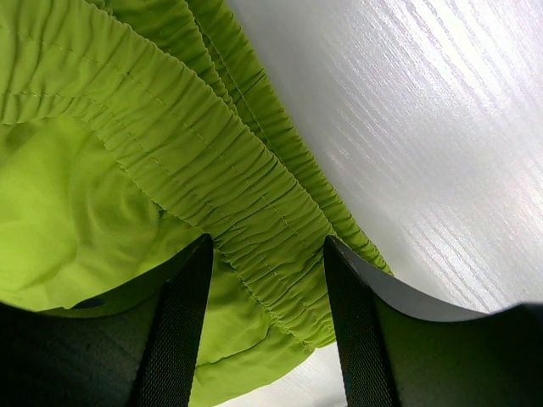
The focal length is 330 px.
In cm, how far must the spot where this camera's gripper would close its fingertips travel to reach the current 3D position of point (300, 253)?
1.6

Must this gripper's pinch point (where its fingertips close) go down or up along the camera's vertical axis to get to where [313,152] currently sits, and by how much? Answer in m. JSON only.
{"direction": "up", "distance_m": 0.041}

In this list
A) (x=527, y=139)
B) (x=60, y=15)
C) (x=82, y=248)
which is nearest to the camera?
(x=60, y=15)

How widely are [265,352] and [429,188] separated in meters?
0.118

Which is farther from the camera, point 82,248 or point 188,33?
point 82,248

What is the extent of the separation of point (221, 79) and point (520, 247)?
0.534ft

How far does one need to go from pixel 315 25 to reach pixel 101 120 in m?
0.091

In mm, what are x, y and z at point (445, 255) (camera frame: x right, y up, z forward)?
(90, -27, 171)

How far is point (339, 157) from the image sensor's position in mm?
152

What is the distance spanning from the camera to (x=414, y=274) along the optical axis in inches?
7.11

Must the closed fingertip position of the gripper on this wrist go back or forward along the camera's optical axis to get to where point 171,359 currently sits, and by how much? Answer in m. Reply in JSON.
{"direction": "back", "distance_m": 0.058}

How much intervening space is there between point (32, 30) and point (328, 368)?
24.5 cm

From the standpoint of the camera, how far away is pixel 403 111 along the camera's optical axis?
13.8 centimetres

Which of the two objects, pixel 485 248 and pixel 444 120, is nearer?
pixel 444 120

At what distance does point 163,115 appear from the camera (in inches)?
4.88

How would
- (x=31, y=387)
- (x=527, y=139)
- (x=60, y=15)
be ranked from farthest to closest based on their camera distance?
1. (x=527, y=139)
2. (x=60, y=15)
3. (x=31, y=387)

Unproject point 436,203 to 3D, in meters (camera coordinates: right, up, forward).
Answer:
(0.078, 0.000, 0.157)

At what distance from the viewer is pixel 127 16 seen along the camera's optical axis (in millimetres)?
120

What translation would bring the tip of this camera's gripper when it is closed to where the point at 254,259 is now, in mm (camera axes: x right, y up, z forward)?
(-5, -8, 1)

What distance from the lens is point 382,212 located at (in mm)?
164

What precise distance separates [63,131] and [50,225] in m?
0.052

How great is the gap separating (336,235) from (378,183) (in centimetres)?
3.1

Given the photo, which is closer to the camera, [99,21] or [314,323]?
[99,21]

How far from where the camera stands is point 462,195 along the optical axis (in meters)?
0.153

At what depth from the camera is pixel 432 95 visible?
5.22 inches

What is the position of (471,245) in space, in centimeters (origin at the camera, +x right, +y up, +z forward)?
(10.0, -2.1, 16.6)

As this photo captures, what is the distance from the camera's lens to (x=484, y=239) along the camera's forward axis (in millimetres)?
163
